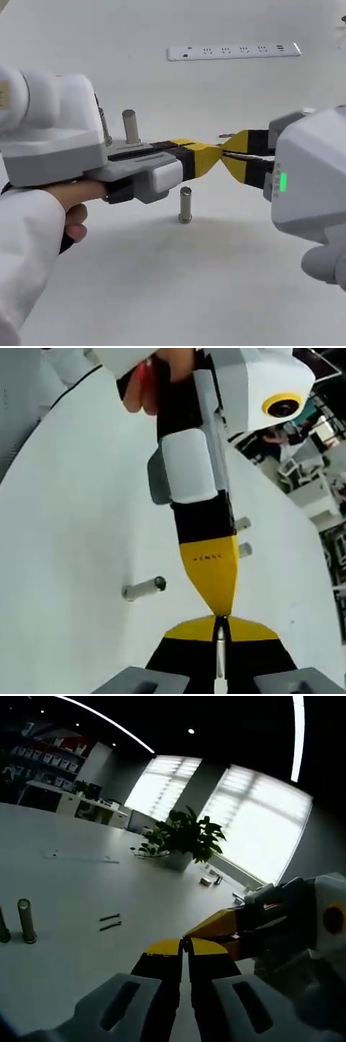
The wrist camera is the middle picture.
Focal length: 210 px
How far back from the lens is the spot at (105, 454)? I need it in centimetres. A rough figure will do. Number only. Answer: 28
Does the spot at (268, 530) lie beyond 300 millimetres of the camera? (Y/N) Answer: Y
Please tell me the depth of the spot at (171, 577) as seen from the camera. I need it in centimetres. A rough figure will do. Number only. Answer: 27
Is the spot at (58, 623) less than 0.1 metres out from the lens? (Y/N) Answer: N
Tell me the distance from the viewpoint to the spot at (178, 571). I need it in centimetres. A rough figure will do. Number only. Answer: 28
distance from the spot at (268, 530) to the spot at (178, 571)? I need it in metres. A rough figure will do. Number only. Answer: 0.34
